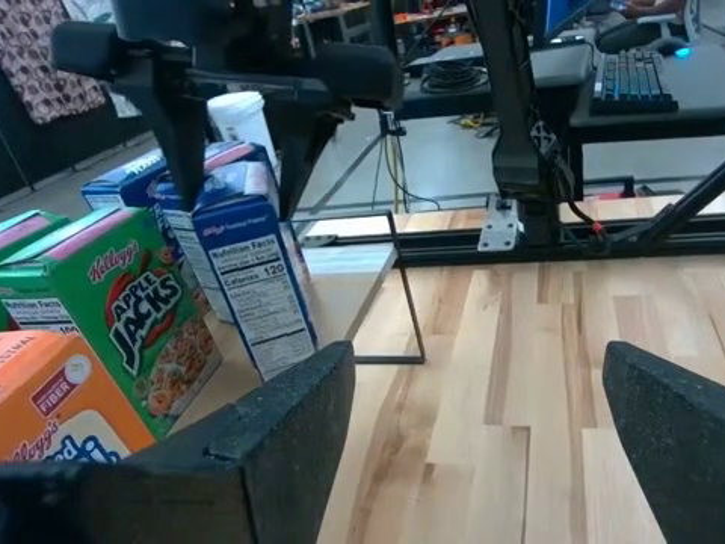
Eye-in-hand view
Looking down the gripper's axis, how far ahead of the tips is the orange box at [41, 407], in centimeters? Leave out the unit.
3.4

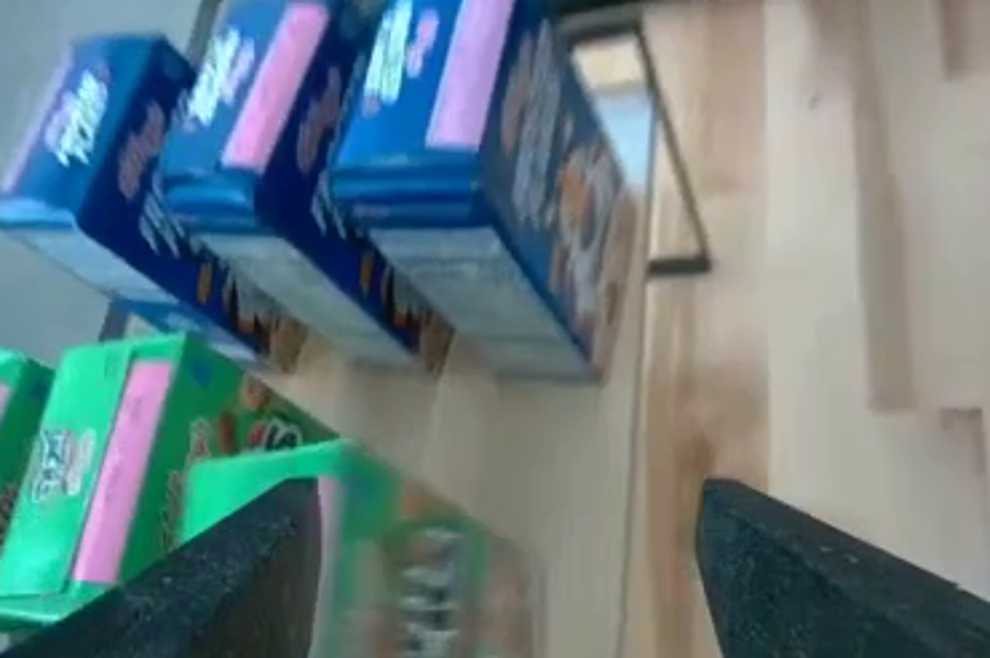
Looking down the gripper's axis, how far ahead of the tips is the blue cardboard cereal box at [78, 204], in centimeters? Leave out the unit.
16.3

